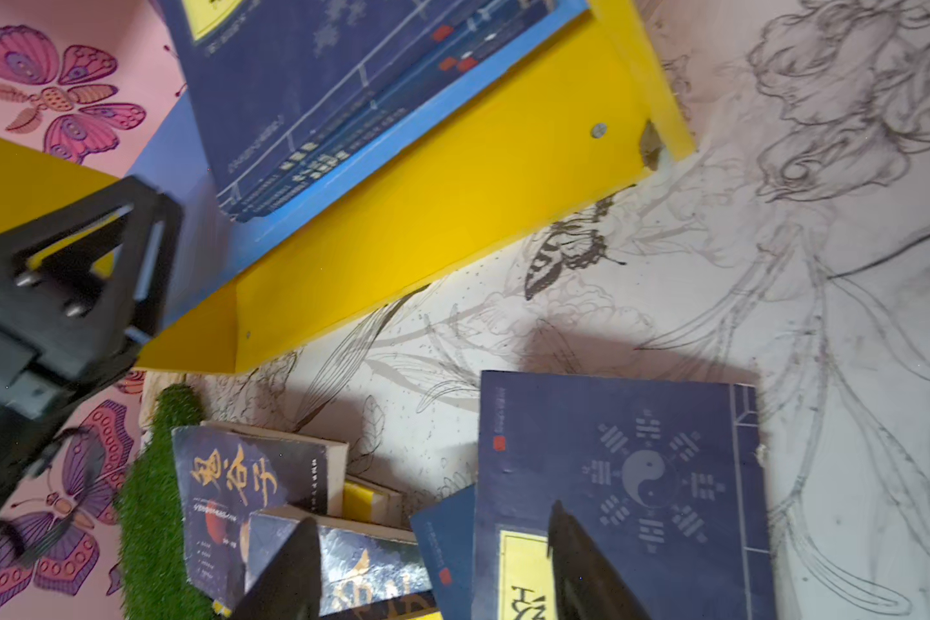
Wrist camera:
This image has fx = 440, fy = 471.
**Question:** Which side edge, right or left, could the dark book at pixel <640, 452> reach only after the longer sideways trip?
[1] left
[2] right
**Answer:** 1

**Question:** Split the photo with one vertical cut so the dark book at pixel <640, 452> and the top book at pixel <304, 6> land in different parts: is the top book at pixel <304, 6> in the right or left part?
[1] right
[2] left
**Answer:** 2

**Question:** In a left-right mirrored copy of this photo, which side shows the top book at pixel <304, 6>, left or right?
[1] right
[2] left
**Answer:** 1

